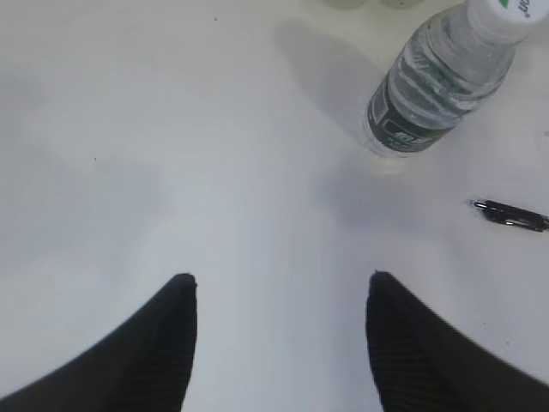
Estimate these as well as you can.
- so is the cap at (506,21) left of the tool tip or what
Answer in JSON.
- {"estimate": false}
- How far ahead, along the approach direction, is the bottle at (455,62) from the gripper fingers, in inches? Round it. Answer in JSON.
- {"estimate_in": 5}
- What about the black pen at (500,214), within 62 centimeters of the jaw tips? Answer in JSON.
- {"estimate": true}
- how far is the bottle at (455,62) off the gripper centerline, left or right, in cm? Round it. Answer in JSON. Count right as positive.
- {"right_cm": 9}
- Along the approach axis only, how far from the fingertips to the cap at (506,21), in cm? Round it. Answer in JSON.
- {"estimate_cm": 10}
